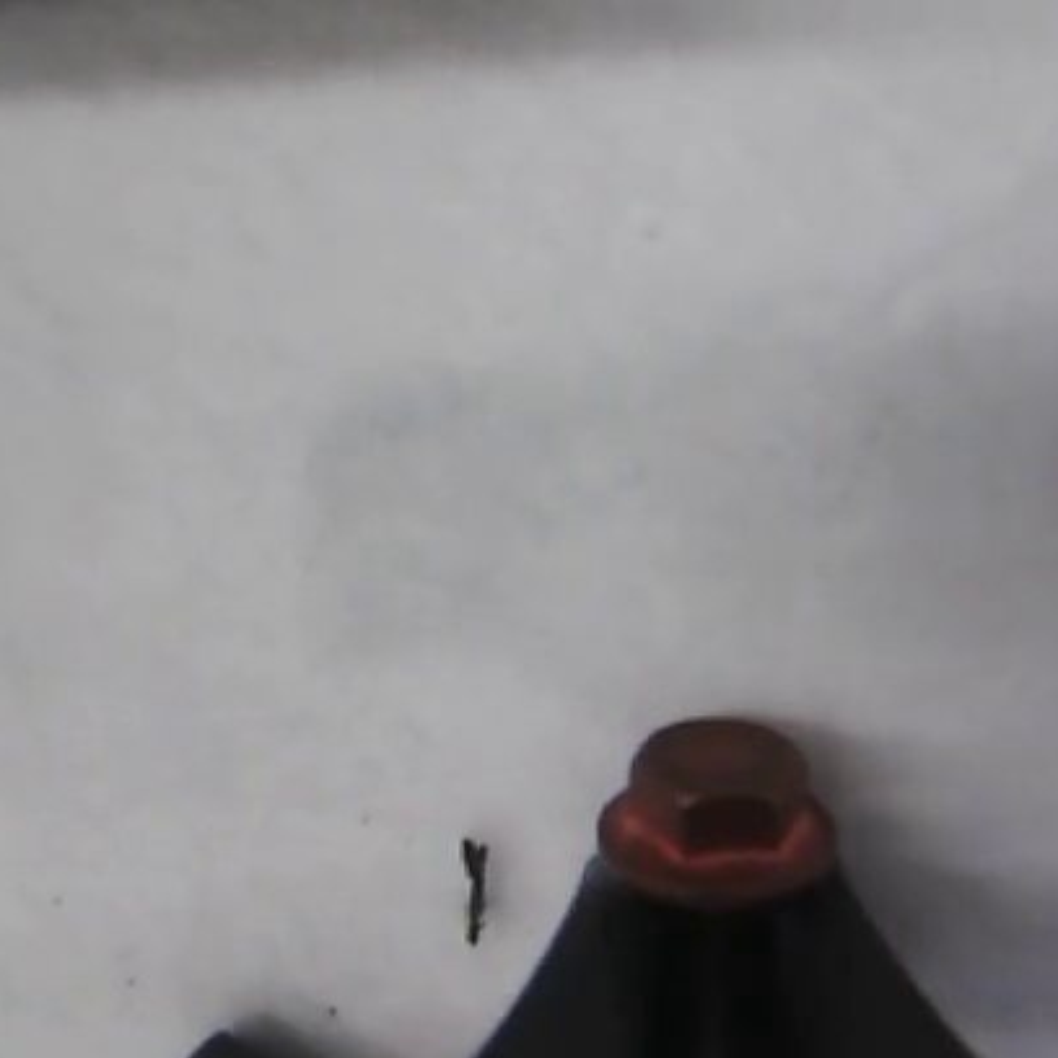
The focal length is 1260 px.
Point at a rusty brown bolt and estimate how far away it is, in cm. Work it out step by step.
Pixel: (717, 828)
Edge pixels: (602, 814), (828, 814)
Span in the image = 828 - 602 = 226 px
True span: about 1.9 cm
Depth = focal length * true span / span in the image = 1260 * 1.9 / 226 = 10.6 cm
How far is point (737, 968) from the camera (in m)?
0.101
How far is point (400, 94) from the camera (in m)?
0.110
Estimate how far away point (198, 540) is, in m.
0.126
